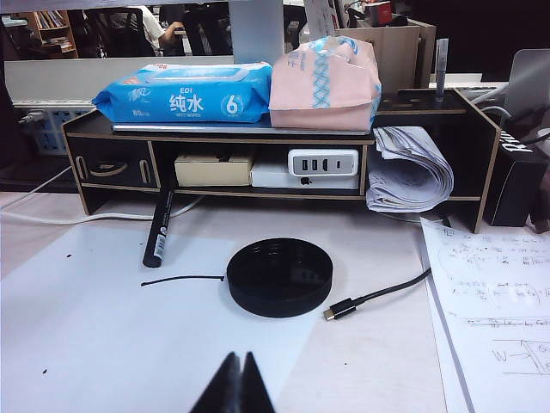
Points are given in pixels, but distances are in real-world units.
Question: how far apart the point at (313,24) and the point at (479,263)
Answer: The distance is about 58.6 centimetres.

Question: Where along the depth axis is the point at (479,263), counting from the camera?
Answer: I'd say 38.9 centimetres.

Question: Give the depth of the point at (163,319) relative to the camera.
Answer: It's 33.7 centimetres away.

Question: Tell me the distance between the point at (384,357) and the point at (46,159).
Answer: Approximately 65.8 centimetres.

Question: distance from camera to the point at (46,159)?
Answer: About 69.0 centimetres from the camera.

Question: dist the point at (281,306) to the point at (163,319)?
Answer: About 10.2 centimetres, straight-line.

